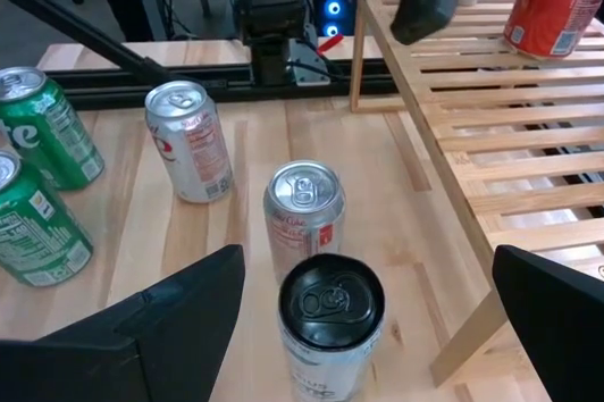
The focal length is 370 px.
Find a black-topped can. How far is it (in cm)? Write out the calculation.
Position in the image: (328, 318)
Endpoints: (280, 331), (382, 331)
Apparent span = 382 - 280 = 102 px
Actual span ≈ 4.9 cm
Distance = focal length × actual span / apparent span = 370 × 4.9 / 102 = 17.8 cm
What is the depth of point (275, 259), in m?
0.325
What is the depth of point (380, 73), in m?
0.593
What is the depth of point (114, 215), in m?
0.400
